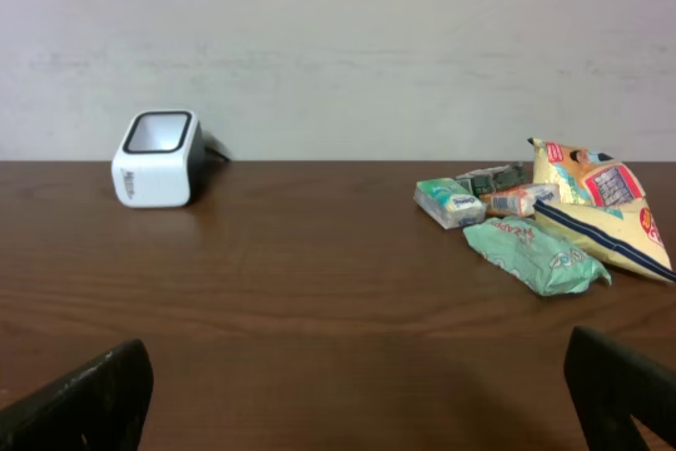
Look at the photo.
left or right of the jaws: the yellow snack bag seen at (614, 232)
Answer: right
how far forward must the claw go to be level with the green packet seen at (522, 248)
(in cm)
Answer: 25.3
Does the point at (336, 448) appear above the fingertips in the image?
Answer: no
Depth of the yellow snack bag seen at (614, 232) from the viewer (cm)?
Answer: 35.2
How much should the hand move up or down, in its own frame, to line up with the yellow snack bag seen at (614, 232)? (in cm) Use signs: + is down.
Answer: 8.2
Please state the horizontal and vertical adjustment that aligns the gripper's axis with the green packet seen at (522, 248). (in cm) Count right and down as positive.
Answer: 15.3, 10.1
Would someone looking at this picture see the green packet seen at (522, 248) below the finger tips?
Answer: no
